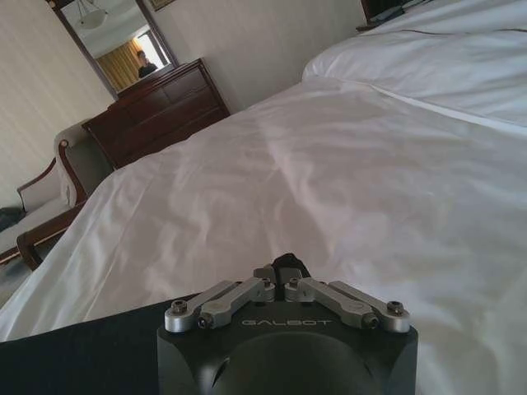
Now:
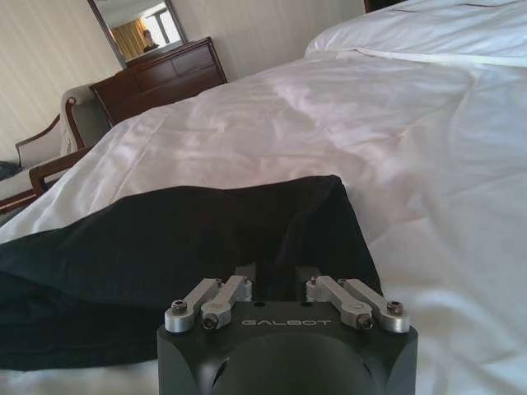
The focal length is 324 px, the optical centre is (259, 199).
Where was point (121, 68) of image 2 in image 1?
[113, 100]
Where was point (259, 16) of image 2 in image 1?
[251, 29]
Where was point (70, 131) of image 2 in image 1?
[67, 174]
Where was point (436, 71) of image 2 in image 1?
[496, 149]
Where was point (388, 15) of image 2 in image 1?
[399, 38]
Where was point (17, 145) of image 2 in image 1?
[18, 189]
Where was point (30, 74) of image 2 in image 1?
[24, 117]
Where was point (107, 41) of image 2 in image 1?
[96, 75]
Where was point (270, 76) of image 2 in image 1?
[264, 116]
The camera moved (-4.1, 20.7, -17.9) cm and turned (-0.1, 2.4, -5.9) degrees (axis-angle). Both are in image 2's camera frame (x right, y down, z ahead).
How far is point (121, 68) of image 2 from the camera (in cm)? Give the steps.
In image 1: (113, 100)
Lens distortion: small
Without the rotation = (113, 100) rotated by (0.1, -2.4, 5.9) degrees = (108, 82)
Shift in y = 82 − 68 = 14 px
Pixels from centre = 82 − 199 = -117 px
Depth = (focal length × move down − pixels from centre × move ahead) / shift = (324 × 20.7 − (-117) × (-17.9)) / 14 = (6706.8 − 2094.3) / 14 = 4612.5 / 14 = 329.5 cm
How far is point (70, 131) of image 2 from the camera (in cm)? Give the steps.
In image 1: (67, 174)
Lens distortion: small
Without the rotation = (67, 174) rotated by (0.1, -2.4, 5.9) degrees = (52, 152)
Shift in y = 152 − 131 = 21 px
Pixels from centre = 152 − 199 = -47 px
Depth = (focal length × move down − pixels from centre × move ahead) / shift = (324 × 20.7 − (-47) × (-17.9)) / 21 = (6706.8 − 841.3) / 21 = 5865.5 / 21 = 279.3 cm
